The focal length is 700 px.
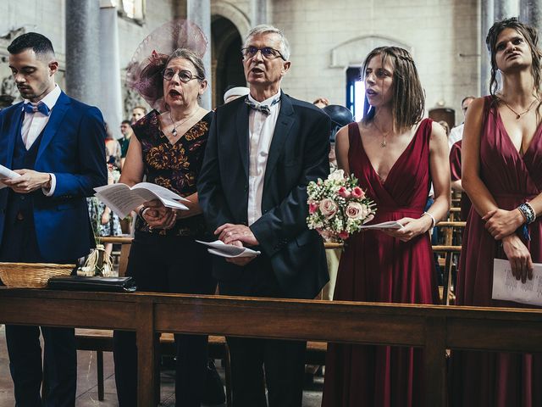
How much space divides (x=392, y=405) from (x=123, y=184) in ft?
4.84

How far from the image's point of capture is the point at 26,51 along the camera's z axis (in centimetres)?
327

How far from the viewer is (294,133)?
303 cm

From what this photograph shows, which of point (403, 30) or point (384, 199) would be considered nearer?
point (384, 199)

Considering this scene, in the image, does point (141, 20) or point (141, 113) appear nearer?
point (141, 113)

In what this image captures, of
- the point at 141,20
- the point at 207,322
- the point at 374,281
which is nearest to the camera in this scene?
the point at 207,322

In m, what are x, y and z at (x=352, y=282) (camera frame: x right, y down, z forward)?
(0.36, 0.35, 3.08)

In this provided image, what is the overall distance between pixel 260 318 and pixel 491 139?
1.31 meters

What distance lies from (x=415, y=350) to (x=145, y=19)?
17.5 metres

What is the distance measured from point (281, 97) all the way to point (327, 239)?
2.31 feet

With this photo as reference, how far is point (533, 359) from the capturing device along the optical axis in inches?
113

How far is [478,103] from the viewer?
10.2 feet

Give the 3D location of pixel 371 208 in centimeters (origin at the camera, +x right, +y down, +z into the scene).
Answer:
(45, 2, 309)

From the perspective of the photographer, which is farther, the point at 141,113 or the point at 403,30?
the point at 403,30

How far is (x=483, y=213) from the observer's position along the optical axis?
9.68 ft

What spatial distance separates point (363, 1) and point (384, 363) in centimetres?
1777

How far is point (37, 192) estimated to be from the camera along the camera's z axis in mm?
3336

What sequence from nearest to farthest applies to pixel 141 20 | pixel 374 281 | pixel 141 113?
pixel 374 281 → pixel 141 113 → pixel 141 20

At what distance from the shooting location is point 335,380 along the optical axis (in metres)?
3.04

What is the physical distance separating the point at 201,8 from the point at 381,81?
36.8 feet

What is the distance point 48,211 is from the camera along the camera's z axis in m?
3.36

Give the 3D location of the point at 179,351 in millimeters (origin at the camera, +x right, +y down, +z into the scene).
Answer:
(-423, 681, 3203)

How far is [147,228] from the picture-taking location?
3252mm
